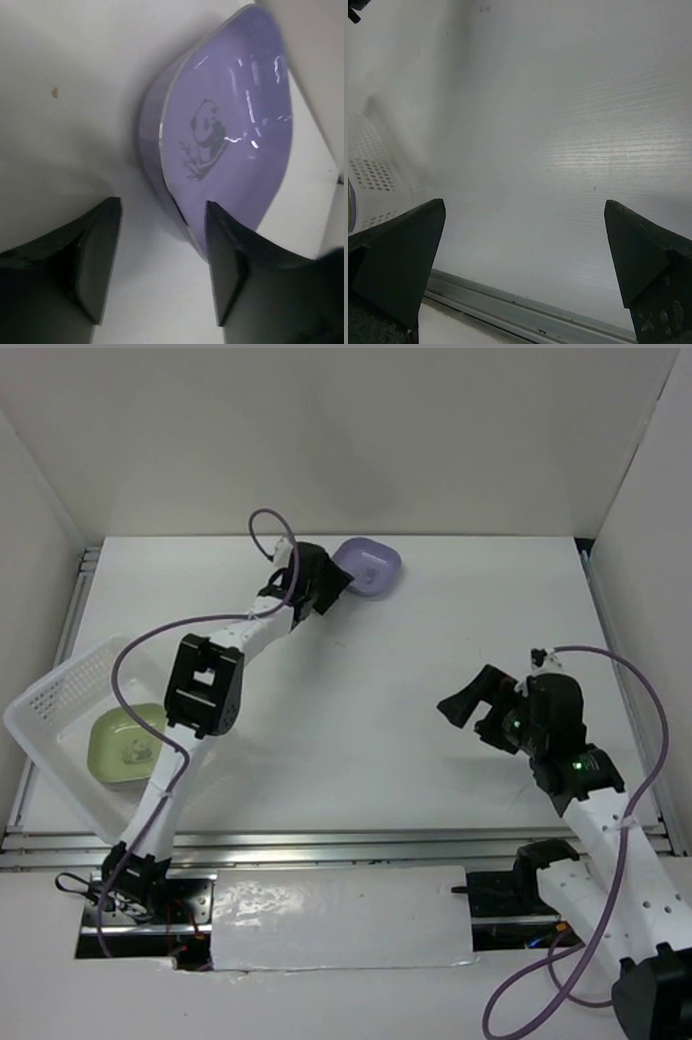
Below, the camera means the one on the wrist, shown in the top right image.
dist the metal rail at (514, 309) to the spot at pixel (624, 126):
27.3 cm
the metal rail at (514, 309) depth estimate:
37.1 cm
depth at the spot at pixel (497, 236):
37.9 cm
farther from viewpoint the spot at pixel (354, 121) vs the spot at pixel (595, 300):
The spot at pixel (354, 121)
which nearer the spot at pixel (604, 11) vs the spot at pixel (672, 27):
The spot at pixel (672, 27)
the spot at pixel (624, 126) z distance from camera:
25.9 cm
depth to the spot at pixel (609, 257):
27.3 cm
